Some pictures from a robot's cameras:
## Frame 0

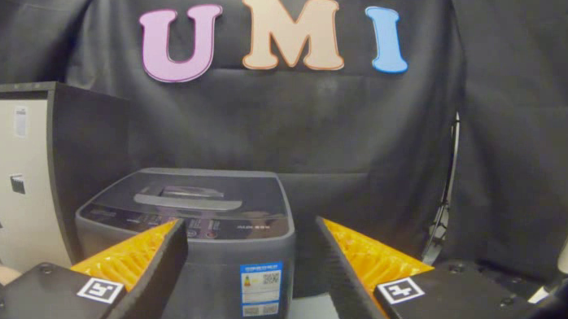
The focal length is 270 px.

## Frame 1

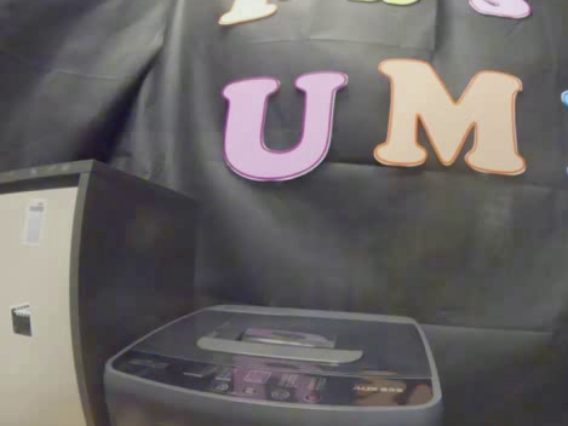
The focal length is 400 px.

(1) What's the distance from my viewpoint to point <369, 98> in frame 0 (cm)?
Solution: 85
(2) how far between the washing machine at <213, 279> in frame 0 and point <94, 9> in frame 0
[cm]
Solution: 107
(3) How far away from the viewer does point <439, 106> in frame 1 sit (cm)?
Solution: 79
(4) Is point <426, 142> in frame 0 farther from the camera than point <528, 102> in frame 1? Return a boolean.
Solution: true
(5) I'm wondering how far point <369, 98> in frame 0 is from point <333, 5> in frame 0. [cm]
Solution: 39
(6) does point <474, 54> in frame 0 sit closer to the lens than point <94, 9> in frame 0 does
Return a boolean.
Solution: false
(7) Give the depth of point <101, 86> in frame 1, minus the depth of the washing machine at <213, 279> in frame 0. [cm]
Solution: 51
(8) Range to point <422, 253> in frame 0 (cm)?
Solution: 119
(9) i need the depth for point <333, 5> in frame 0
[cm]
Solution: 75
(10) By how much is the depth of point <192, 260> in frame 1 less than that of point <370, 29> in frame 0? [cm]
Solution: 11
